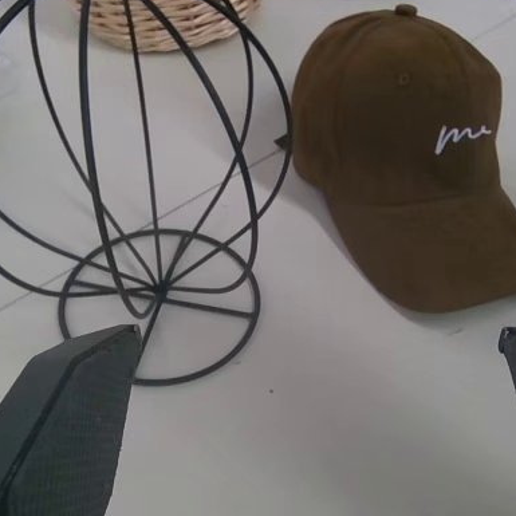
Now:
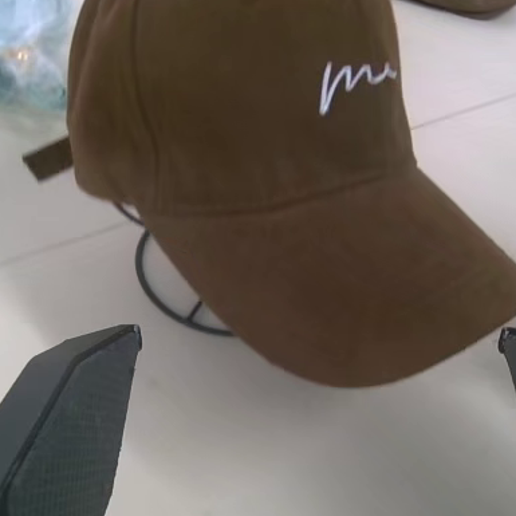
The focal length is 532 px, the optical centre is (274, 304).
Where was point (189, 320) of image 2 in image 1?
hidden
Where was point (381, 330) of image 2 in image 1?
moved
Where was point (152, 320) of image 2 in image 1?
hidden
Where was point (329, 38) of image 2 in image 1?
moved
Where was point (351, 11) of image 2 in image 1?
moved
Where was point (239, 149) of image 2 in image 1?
moved
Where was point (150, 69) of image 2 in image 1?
moved
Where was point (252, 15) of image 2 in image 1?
moved
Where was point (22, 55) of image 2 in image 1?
out of view
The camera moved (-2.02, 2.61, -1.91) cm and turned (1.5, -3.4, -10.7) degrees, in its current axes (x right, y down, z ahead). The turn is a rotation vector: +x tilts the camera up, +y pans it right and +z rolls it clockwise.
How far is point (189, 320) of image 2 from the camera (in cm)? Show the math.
Same point in image 1: hidden, so can't triangulate
Depth by eye ≈ 31.1 cm
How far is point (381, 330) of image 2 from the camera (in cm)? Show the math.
Same point in image 1: it moved, so can't triangulate
Depth by eye ≈ 21.5 cm
